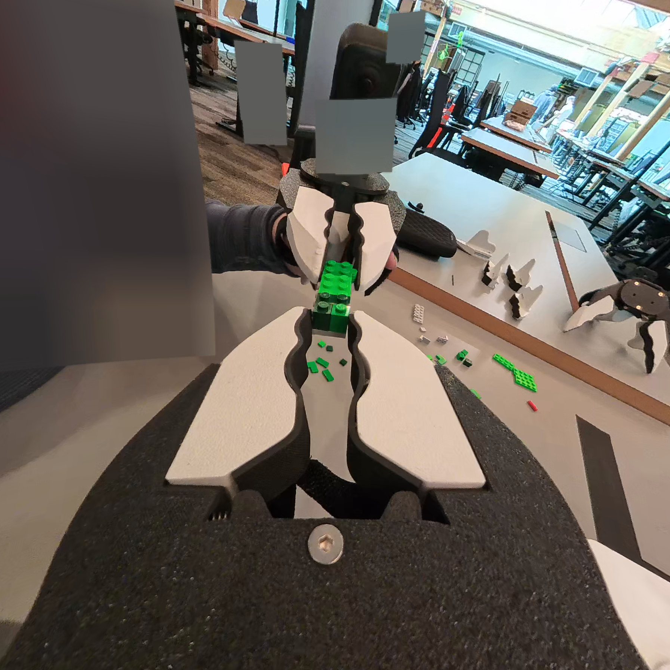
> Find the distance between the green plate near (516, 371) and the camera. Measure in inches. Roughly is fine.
About 19 inches.
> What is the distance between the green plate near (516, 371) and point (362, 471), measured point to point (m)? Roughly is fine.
The distance is about 0.49 metres.
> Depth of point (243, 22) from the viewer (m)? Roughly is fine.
It's roughly 3.94 metres from the lens.
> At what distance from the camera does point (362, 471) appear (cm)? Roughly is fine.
Somewhere near 7 centimetres.
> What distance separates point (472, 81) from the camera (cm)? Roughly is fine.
Its depth is about 504 centimetres.
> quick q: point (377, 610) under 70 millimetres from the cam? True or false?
True
